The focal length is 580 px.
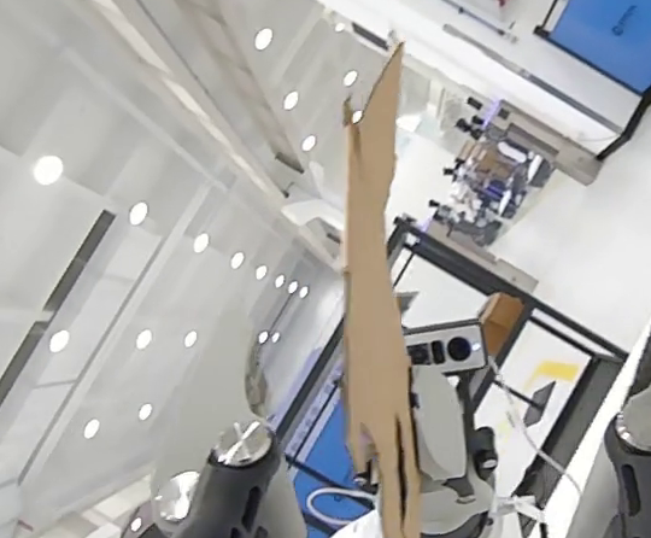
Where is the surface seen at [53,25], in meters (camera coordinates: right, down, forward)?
(-1.771, -1.571, 4.209)

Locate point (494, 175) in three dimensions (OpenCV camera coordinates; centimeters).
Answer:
(137.0, -80.2, 489.0)

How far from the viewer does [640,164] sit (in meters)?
3.449

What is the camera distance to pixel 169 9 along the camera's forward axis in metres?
4.668

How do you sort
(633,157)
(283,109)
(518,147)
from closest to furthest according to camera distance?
(633,157) < (518,147) < (283,109)

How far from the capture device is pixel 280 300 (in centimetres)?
628.4

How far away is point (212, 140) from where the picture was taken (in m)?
5.543

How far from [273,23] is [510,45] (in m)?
2.179

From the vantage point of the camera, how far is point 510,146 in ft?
15.454

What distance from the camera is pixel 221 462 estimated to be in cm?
9.7

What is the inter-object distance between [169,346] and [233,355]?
20.849 feet

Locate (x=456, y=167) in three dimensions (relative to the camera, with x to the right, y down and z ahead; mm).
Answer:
(1066, -892, 5074)

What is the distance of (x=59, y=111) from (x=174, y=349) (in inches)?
103.61

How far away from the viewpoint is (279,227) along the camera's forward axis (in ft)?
21.411

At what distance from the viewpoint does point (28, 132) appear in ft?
14.292

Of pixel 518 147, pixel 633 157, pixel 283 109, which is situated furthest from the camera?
pixel 283 109

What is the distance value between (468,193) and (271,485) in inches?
202.00

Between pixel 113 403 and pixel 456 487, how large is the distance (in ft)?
20.397

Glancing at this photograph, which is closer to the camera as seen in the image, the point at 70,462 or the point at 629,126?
the point at 629,126

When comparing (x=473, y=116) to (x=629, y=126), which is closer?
(x=629, y=126)

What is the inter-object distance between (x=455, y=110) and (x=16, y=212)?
3.331m

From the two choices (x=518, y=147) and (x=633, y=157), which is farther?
(x=518, y=147)

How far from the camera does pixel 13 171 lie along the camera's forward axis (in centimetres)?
436.8
